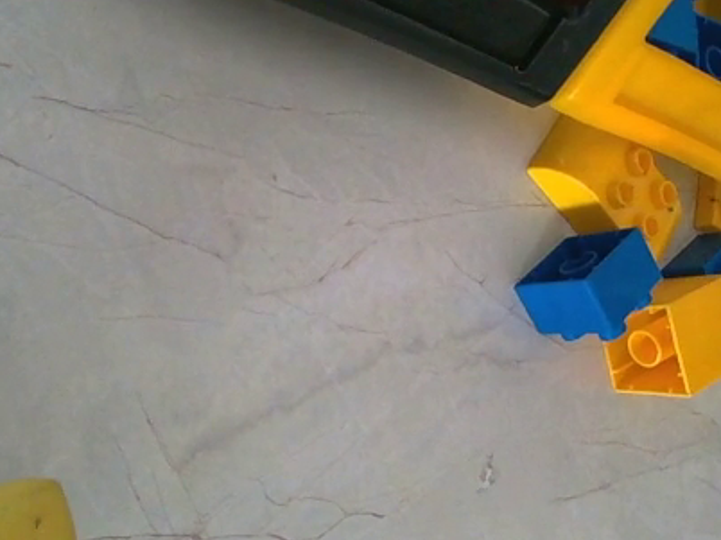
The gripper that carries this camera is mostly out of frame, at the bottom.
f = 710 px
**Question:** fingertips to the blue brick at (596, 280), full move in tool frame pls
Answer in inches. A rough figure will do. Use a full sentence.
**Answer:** It's 2 inches right, 1 inch down and 5 inches forward in the gripper's frame.

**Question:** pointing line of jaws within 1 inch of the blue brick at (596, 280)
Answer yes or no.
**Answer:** no

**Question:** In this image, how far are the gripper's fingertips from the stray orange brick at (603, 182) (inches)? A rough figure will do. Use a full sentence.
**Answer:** The distance from the fingertips to the stray orange brick at (603, 182) is 6 inches.

